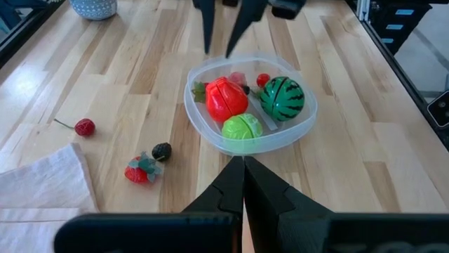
How wide must the gripper open to fit around the dark berry? Best guess: 2.5cm.
open gripper how much for the red apple at (226, 100)? 5.5cm wide.
Which is closer to the camera if you compare the strawberry and the cherry? The strawberry is nearer the lens.
Distance of the dark berry at (161, 150) relative to the striped melon at (283, 98)? About 17.1cm apart.
How distant is the red apple at (226, 100) from the cherry at (85, 127)? Around 20.0cm.
